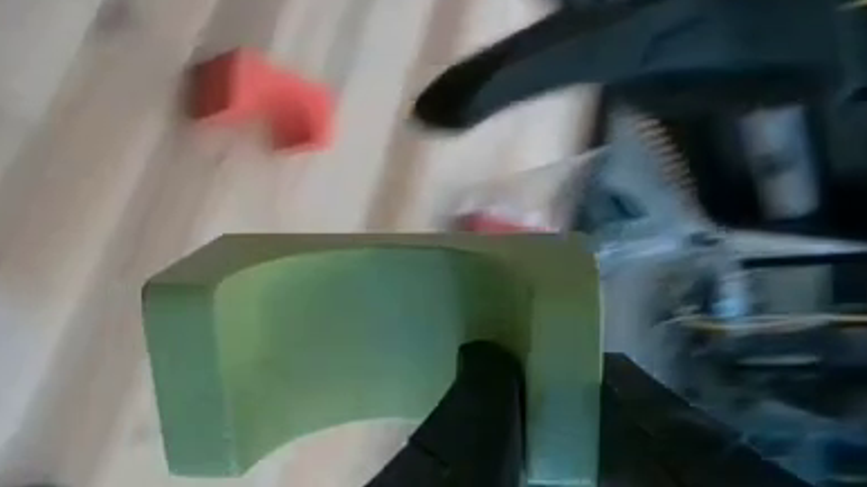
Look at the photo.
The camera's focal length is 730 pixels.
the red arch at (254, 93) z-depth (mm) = 338
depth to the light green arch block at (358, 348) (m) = 0.12
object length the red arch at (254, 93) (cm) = 7
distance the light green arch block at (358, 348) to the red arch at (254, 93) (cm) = 25
